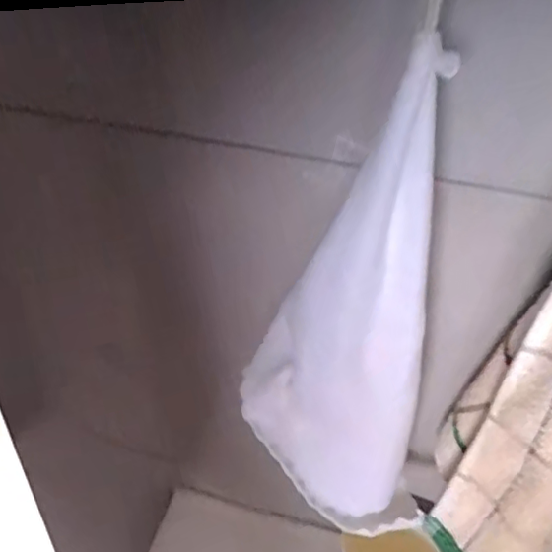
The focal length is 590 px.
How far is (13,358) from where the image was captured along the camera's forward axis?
0.771 meters

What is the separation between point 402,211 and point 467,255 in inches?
2.83

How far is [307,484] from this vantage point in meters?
0.351

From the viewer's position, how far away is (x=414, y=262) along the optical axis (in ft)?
0.903

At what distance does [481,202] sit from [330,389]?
12.5 cm

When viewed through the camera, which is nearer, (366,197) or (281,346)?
(366,197)

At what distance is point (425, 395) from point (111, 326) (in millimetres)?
497

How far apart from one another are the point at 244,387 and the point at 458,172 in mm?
173

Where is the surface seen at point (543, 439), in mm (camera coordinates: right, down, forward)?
(125, 76, 276)

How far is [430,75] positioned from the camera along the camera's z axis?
0.728ft

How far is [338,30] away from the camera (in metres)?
0.276

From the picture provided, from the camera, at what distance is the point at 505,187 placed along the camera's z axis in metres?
0.281

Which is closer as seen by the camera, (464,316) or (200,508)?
(464,316)

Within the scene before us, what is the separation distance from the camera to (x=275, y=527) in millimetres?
490

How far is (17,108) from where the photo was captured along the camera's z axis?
12.46 inches

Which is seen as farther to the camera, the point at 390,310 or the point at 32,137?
the point at 32,137

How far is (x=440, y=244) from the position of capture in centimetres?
31.0

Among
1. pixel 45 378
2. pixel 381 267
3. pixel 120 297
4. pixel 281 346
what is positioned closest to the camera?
pixel 381 267

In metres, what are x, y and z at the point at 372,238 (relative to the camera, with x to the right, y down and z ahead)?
(0.043, -0.017, 0.266)

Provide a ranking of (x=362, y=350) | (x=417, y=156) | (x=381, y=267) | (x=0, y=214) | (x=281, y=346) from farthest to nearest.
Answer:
1. (x=0, y=214)
2. (x=281, y=346)
3. (x=362, y=350)
4. (x=381, y=267)
5. (x=417, y=156)

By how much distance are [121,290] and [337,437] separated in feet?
1.440

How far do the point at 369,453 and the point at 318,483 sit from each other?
0.037 m

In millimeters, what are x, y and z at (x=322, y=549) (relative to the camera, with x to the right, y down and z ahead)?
(39, 226, 486)
